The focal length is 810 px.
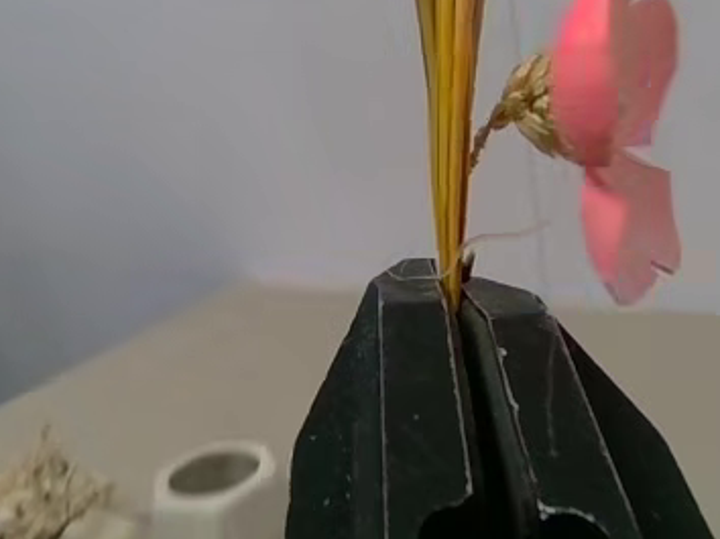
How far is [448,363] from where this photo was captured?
71 millimetres

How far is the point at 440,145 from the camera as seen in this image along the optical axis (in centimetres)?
8.6

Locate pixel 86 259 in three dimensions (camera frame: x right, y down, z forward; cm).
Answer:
(-34.6, -1.3, 102.6)

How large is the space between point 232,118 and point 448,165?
0.779 m

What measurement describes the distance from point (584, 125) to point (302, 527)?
0.044m

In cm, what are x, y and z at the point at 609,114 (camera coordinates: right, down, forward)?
(2.3, -1.4, 7.4)

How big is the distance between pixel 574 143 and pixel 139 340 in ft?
2.615

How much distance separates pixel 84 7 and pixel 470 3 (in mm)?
893

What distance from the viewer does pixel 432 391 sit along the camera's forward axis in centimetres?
6.7

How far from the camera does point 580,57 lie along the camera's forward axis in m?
0.075

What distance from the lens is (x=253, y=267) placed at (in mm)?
891

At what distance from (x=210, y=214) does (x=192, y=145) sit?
0.260 feet

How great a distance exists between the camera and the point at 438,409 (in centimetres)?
6.5

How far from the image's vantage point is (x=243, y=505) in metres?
0.260

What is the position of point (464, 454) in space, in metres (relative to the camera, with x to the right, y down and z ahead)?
(0.008, 0.014, 0.062)

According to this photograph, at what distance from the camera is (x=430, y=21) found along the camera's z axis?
88mm

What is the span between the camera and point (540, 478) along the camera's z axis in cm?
6.1
